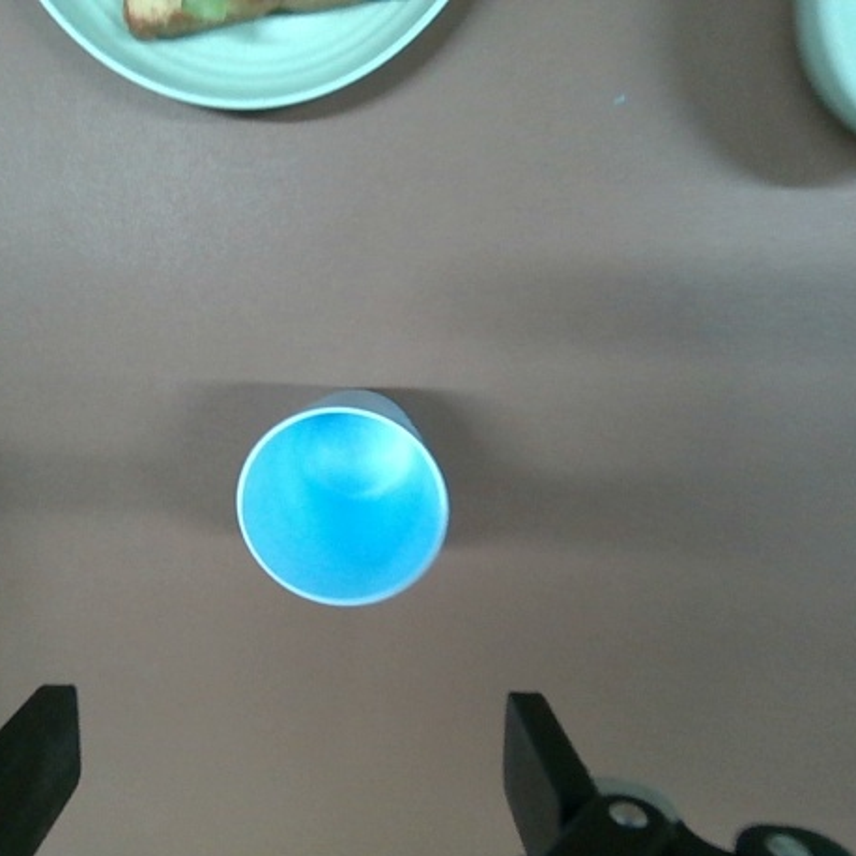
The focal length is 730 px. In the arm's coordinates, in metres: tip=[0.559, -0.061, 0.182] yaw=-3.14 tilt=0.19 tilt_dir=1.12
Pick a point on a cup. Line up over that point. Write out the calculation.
Cup: at (342, 496)
Going straight down, the gripper lands at: (350, 484)
Gap right in the image ≈ -0.003 m
Gap up in the image ≈ -0.006 m
Image right, in the arm's axes = (cos(yaw), sin(yaw)) = (cos(-3.14), sin(-3.14)) = (-1.000, -0.002)
Image up, in the arm's axes = (-sin(yaw), cos(yaw)) = (0.002, -1.000)
Move = gap right · image right + gap up · image up = -0.003 · (-1.000, -0.002) + (-0.006) · (0.002, -1.000) = (0.003, 0.006) m
New position = tip + move = (0.559, -0.061) + (0.003, 0.006) = (0.562, -0.055) m
Distance to move = √(0.003² + 0.006²) = 0.007 m
Lined up before moving (within 0.02 m)? 0.007 < 0.02, so yes
